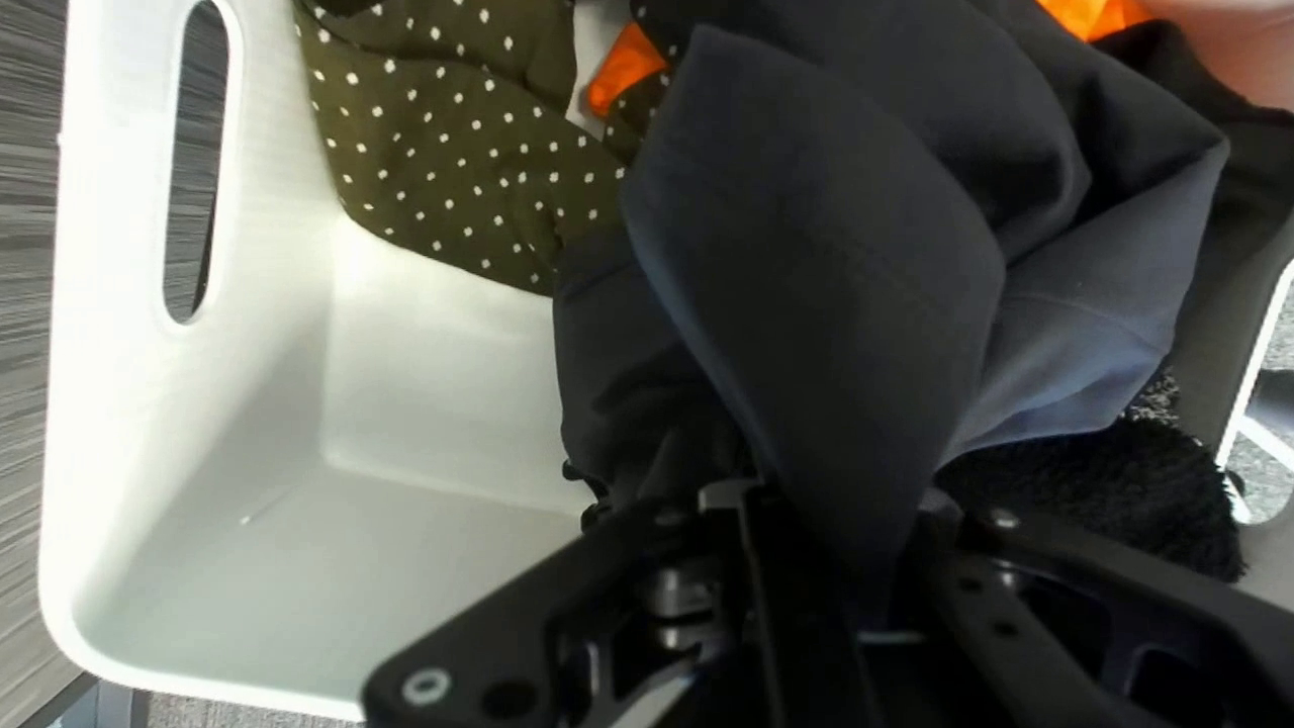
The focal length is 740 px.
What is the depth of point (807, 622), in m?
0.09
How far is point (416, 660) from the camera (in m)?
0.09
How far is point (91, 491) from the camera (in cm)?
22.3
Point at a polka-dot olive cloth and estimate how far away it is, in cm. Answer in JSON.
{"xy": [455, 151], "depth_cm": 28.6}
